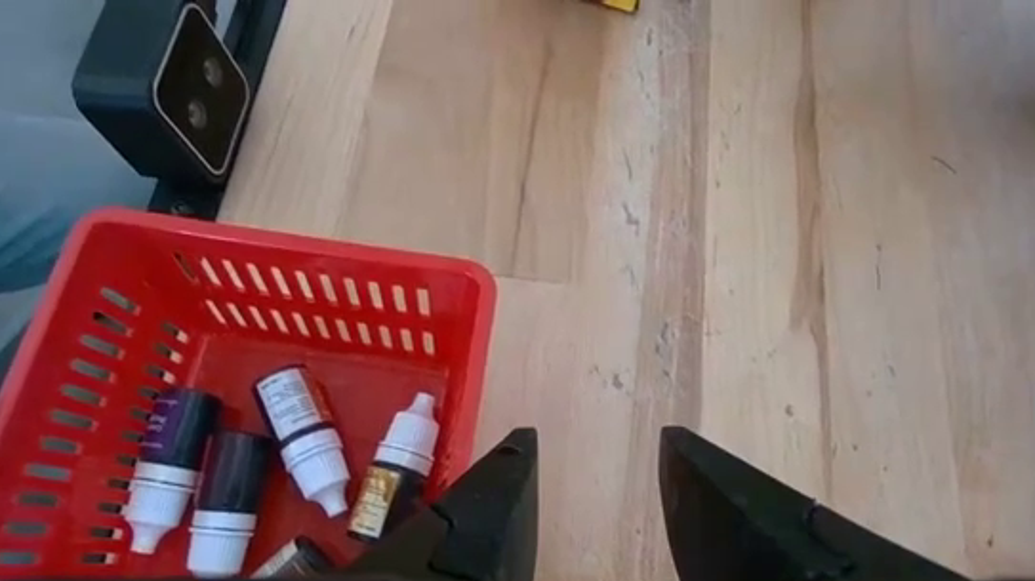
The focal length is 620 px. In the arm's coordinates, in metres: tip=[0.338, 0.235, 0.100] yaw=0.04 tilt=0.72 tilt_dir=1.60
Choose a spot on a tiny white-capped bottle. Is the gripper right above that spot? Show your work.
Tiny white-capped bottle: pixel (395, 479)
Going straight down, the gripper lands at: (567, 510)
Gap right in the picture ≈ -0.052 m
Gap up in the picture ≈ 0.006 m
Picture right, in the arm's axes = (cos(yaw), sin(yaw)) = (cos(0.04), sin(0.04)) = (0.999, 0.040)
Picture up, in the arm's axes = (-sin(yaw), cos(yaw)) = (-0.040, 0.999)
Move = gap right * picture right + gap up * picture up = -0.052 * (0.999, 0.040) + 0.006 * (-0.040, 0.999) = (-0.052, 0.004) m
Target = tip + move = (0.338, 0.235) + (-0.052, 0.004) = (0.286, 0.239) m
Length of the move = sqrt((-0.052)^2 + 0.004^2) = 0.052 m
Lined up (within 0.02 m)? 0.052 >= 0.02, so no
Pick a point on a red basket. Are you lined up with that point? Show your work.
Red basket: pixel (193, 303)
Going straight down, the gripper lands at: (567, 510)
Gap right in the picture ≈ -0.119 m
Gap up in the picture ≈ 0.060 m
Picture right, in the arm's axes = (cos(yaw), sin(yaw)) = (cos(0.04), sin(0.04)) = (0.999, 0.040)
Picture up, in the arm's axes = (-sin(yaw), cos(yaw)) = (-0.040, 0.999)
Move = gap right * picture right + gap up * picture up = -0.119 * (0.999, 0.040) + 0.060 * (-0.040, 0.999) = (-0.121, 0.055) m
Target = tip + move = (0.338, 0.235) + (-0.121, 0.055) = (0.217, 0.290) m
Length of the move = sqrt((-0.121)^2 + 0.055^2) = 0.133 m
Lined up (within 0.02 m)? 0.133 >= 0.02, so no
